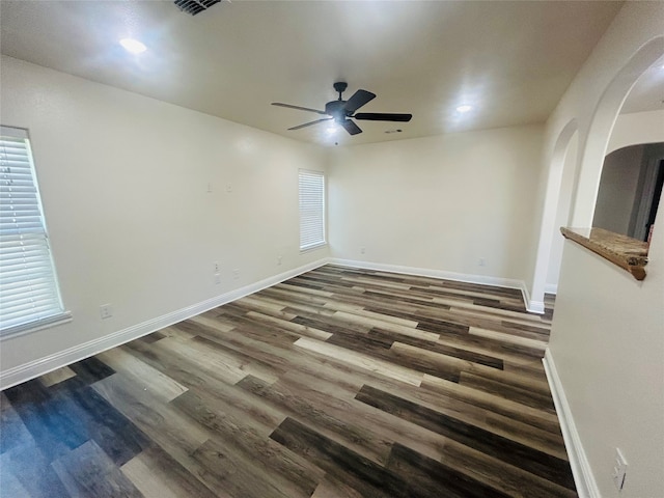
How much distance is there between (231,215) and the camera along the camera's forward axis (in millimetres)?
3816

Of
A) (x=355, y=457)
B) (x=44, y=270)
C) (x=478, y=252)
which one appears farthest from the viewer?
(x=478, y=252)

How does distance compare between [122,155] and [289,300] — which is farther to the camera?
[289,300]

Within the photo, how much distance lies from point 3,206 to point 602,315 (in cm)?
411

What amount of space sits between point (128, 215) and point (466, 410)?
3.50 m

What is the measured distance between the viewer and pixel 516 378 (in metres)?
2.16

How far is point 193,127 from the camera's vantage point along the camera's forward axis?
10.5ft

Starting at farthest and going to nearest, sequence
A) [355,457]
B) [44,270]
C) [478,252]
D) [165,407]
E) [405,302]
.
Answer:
[478,252], [405,302], [44,270], [165,407], [355,457]

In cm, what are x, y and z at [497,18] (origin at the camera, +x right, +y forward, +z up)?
(100, 160, 140)

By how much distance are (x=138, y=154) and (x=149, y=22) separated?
1501 millimetres

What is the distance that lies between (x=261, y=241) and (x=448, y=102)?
3218mm

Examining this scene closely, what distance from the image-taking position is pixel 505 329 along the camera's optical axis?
2.95 m

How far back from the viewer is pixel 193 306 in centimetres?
342

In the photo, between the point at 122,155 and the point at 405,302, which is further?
the point at 405,302

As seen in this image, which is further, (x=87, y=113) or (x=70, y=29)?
(x=87, y=113)

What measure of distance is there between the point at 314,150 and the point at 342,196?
1078 mm

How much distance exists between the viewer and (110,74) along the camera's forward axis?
229 cm

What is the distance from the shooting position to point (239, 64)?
7.02 ft

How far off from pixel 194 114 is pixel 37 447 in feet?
10.7

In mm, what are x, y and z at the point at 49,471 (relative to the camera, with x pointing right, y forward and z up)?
(-1580, 1479, -1244)

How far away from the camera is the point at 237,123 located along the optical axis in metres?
3.73

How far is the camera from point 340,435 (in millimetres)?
1669

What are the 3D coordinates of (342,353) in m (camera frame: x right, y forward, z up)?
(0.10, 2.54, -1.00)
